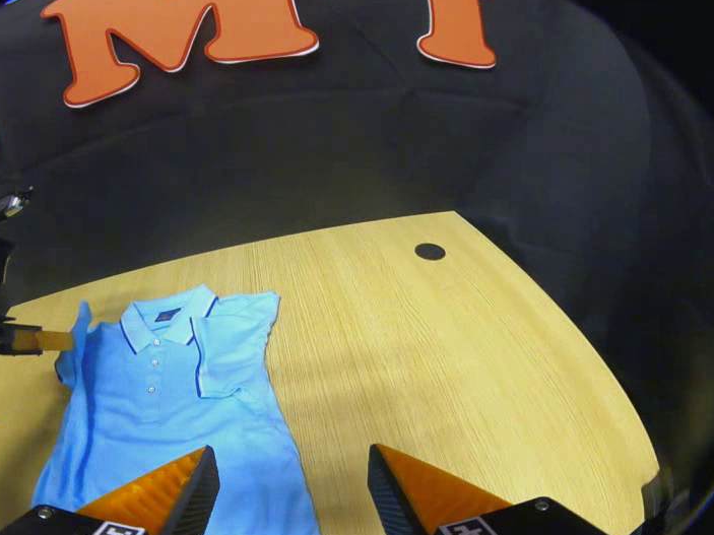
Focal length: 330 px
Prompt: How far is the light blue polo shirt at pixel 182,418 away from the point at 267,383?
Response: Roughly 10.7 centimeters in a straight line.

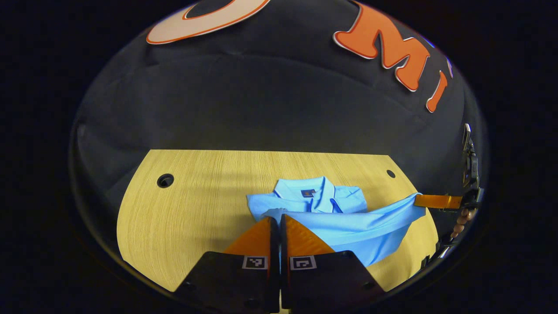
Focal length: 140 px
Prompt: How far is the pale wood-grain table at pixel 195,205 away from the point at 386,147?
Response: Roughly 76.6 centimeters in a straight line.

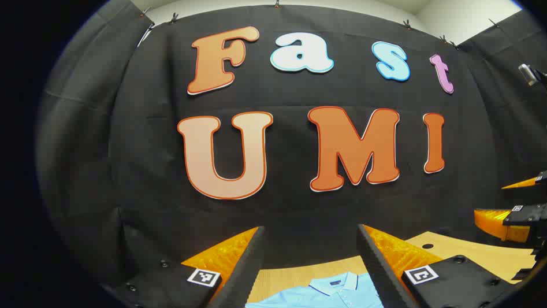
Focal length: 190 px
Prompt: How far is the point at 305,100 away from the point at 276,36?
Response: Roughly 35.6 centimeters in a straight line.

